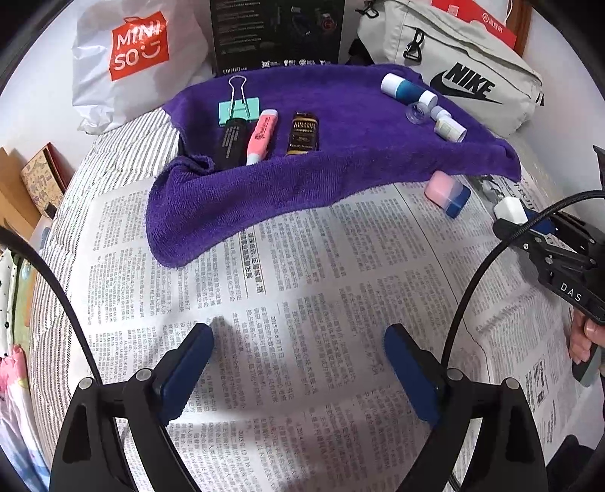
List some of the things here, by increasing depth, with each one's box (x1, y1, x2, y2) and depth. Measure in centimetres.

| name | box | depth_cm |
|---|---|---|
| newspaper | [69, 171, 582, 491] | 9.9 |
| pink and blue eraser | [425, 171, 471, 218] | 14.6 |
| pink highlighter | [246, 109, 278, 165] | 16.2 |
| black and gold lighter | [286, 112, 319, 156] | 16.8 |
| purple towel | [146, 65, 520, 267] | 18.5 |
| small white bottle | [434, 116, 467, 143] | 18.5 |
| teal binder clip | [219, 75, 260, 126] | 18.9 |
| white and blue bottle | [381, 73, 437, 112] | 22.0 |

